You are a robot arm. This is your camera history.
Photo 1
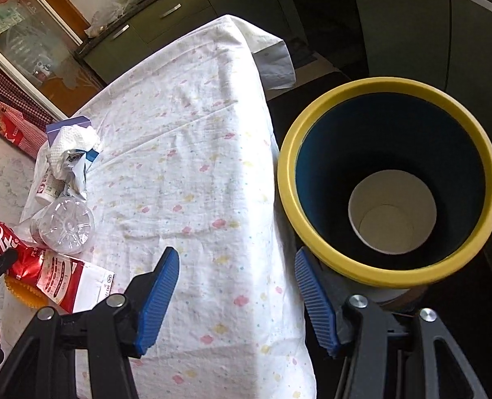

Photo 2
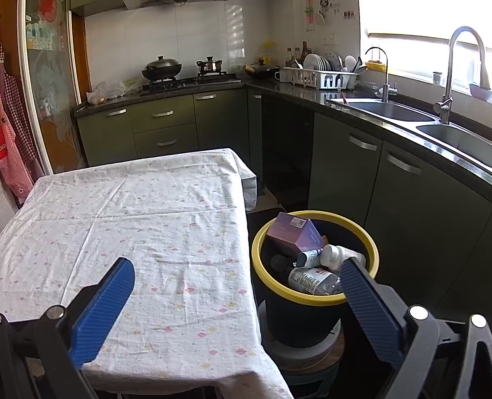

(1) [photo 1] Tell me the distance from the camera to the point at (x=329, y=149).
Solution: I'd say 29.7 cm.
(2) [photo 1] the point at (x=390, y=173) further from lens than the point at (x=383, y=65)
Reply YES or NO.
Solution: NO
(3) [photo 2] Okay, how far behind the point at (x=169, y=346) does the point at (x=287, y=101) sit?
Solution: That's about 93.8 cm.
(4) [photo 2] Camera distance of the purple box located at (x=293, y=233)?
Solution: Around 43.0 cm.
